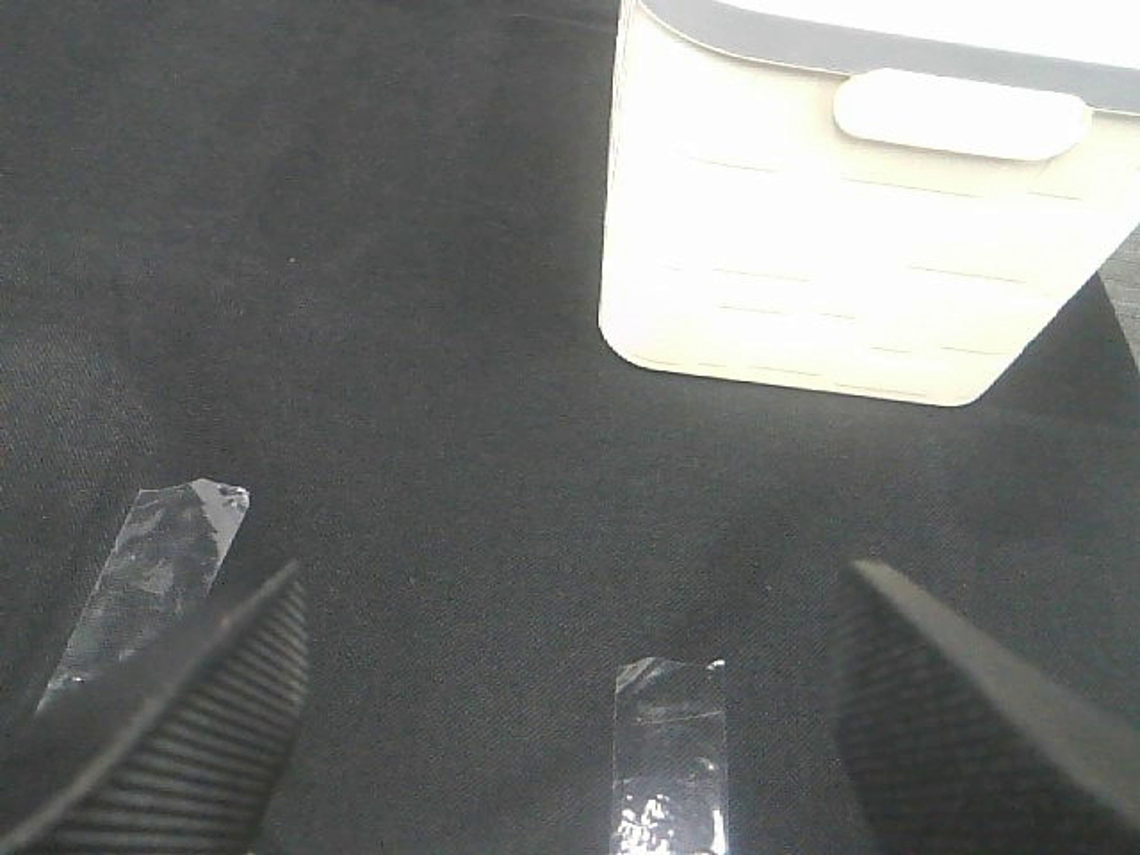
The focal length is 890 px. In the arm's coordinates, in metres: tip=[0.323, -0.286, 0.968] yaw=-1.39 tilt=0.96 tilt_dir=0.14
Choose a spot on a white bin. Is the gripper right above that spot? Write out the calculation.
White bin: pixel (864, 191)
Where the gripper would land: below the image
Gap right in the image: about 0.129 m
Gap up in the image: about 0.226 m
Image right, in the arm's axes = (cos(yaw), sin(yaw)) = (cos(-1.39), sin(-1.39)) = (0.180, -0.984)
Image up, in the arm's axes = (-sin(yaw), cos(yaw)) = (0.984, 0.180)
Move = gap right * image right + gap up * image up = 0.129 * (0.180, -0.984) + 0.226 * (0.984, 0.180) = (0.246, -0.086) m
Goal = tip + move = (0.323, -0.286) + (0.246, -0.086) = (0.569, -0.372) m
Length of the move = sqrt(0.246^2 + (-0.086)^2) = 0.261 m
Lined up (within 0.02 m)? 0.261 >= 0.02, so no
